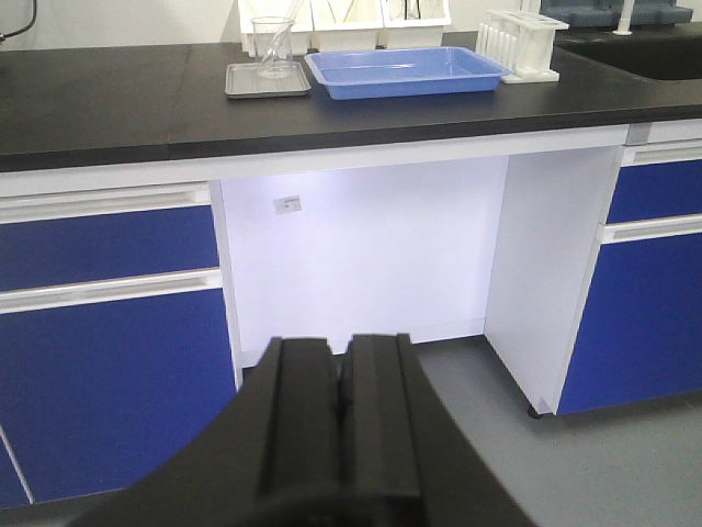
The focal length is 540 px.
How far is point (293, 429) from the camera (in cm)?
8.8
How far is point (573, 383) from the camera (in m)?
1.133
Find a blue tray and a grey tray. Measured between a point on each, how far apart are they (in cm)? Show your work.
Blue tray: at (366, 71), depth ≈ 105.7 cm
Grey tray: at (245, 82), depth ≈ 98.2 cm
Difference across the image ≈ 23.0 cm
Depth difference = 105.7 - 98.2 = 7.5 cm
Total distance = sqrt(difference across the image^2 + depth difference^2) = sqrt(23.0^2 + 7.5^2) = 24.2 cm
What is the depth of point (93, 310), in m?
0.830
